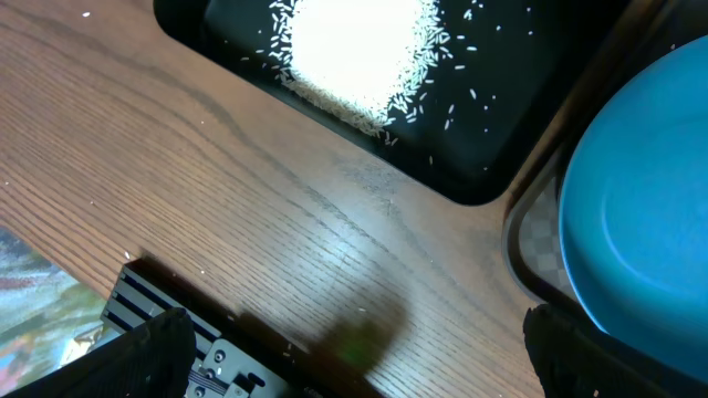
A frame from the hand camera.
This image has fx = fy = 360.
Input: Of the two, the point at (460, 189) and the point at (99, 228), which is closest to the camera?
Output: The nearer one is the point at (460, 189).
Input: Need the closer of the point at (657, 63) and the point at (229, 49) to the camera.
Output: That would be the point at (657, 63).
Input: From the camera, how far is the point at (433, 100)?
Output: The camera is 10.0 inches from the point at (433, 100).
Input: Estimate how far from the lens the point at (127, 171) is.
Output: That's 12.4 inches.
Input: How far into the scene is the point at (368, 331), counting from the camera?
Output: About 11.4 inches.
